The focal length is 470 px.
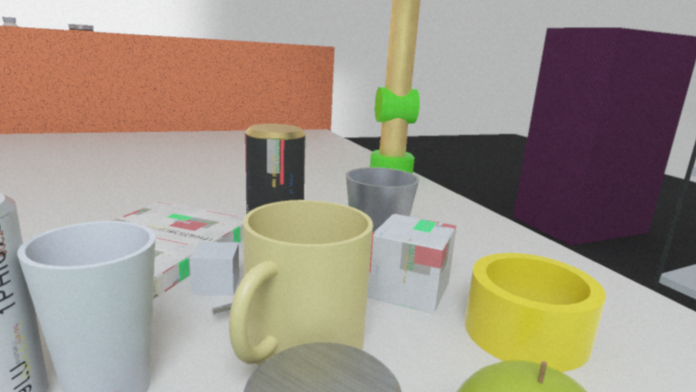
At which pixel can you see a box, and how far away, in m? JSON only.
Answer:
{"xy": [411, 262], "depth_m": 0.387}

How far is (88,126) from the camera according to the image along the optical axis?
1.002 metres

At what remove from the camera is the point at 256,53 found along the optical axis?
1.091 m

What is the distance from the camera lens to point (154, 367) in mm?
312

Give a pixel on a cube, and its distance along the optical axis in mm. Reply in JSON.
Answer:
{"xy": [214, 268], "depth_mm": 396}

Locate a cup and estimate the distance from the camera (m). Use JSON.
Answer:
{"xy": [94, 306], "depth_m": 0.243}

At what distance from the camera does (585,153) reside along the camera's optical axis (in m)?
2.461

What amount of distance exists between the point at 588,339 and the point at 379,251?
0.168 meters

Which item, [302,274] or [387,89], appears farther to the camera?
[387,89]

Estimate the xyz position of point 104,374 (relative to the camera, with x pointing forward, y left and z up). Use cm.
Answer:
(26.0, 13.2, -9.7)

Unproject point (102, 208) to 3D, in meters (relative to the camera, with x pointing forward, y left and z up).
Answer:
(0.586, 0.299, -0.016)

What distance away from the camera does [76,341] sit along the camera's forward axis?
24.8 centimetres

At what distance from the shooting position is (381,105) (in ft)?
2.514

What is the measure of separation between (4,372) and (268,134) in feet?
0.777

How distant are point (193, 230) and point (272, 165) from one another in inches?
5.44

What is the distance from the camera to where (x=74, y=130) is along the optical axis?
99.3cm

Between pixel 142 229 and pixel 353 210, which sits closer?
pixel 142 229

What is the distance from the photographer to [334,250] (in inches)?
11.23

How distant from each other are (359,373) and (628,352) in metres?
0.227

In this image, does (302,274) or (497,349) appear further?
(497,349)
